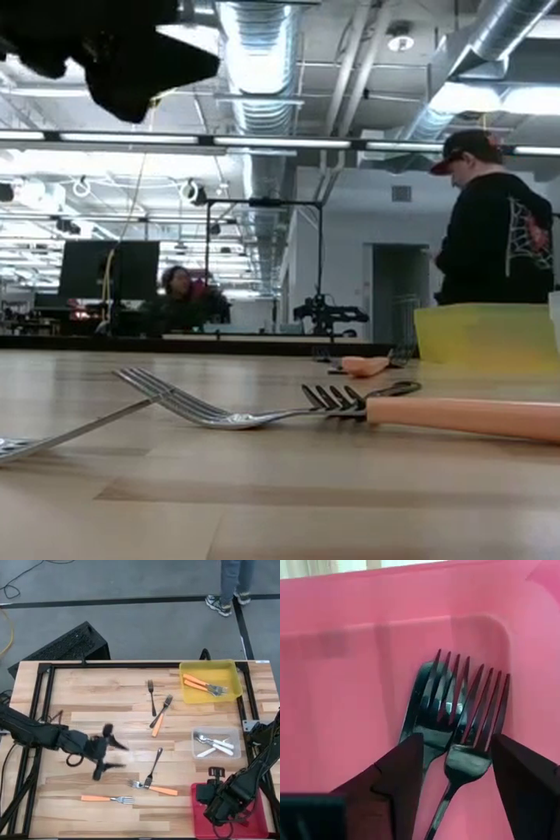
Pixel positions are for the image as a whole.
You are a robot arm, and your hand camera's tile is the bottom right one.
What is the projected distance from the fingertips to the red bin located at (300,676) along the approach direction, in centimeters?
Approx. 4.5 cm.

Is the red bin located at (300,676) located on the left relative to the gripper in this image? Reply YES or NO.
YES

